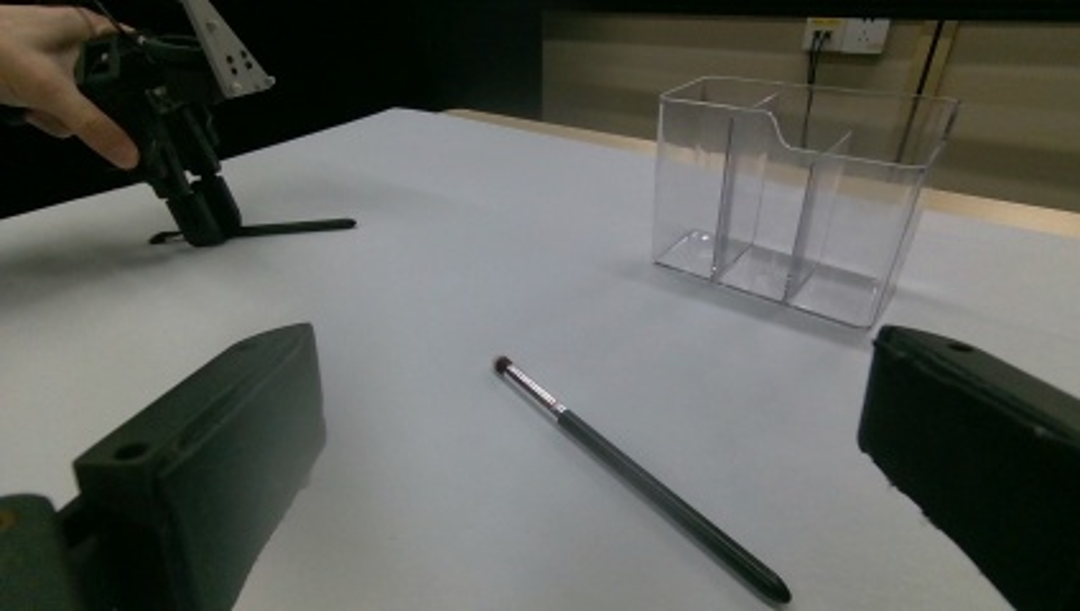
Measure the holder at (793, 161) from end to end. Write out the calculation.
Actual size ≈ 12.8 cm
Endpoints: (654, 189), (918, 214)
Size in the image = √((918 − 654)² + (214 − 189)²) = 265 px
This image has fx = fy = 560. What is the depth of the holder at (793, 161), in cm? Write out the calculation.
Depth = focal length × actual size ÷ size in the image = 560 × 12.8 ÷ 265 = 27.0 cm
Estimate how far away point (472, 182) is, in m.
0.479
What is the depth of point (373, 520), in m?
0.201
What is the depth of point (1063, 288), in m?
0.296
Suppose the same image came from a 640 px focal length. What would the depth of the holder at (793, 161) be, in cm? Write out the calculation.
Depth = focal length × actual size ÷ size in the image = 640 × 12.8 ÷ 265 = 30.9 cm
